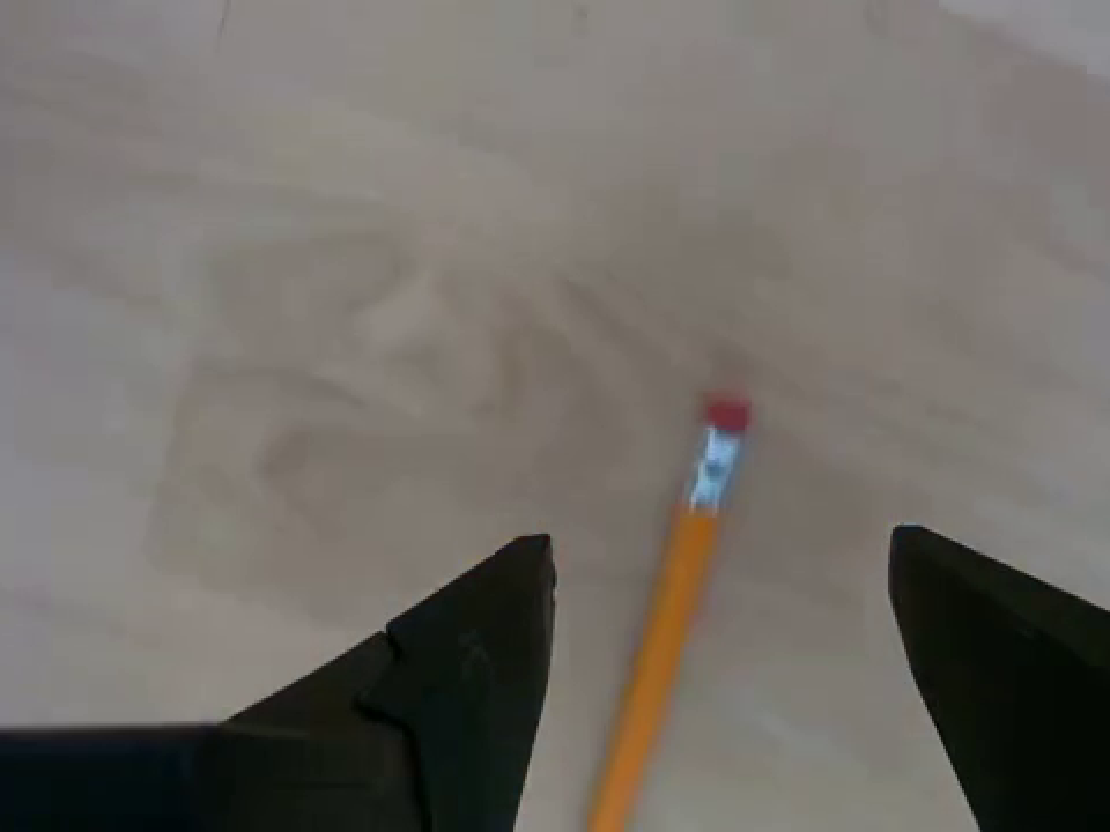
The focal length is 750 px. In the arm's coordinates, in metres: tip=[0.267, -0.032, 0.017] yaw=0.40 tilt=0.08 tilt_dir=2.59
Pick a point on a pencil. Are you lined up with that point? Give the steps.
Pencil: at (667, 625)
Where the gripper would land: (712, 485)
Error right in the image ≈ -0.008 m
Error up in the image ≈ -0.028 m
Image right, in the arm's axes = (cos(yaw), sin(yaw)) = (cos(0.40), sin(0.40)) = (0.921, 0.389)
Image up, in the arm's axes = (-sin(yaw), cos(yaw)) = (-0.389, 0.921)
Move = error right × image right + error up × image up = -0.008 × (0.921, 0.389) + (-0.028) × (-0.389, 0.921) = (0.004, -0.029) m
New position = tip + move = (0.267, -0.032) + (0.004, -0.029) = (0.271, -0.061) m
Distance to move = √(0.004² + (-0.029)²) = 0.029 m
Lined up (within 0.02 m)? 0.029 ≥ 0.02, so no
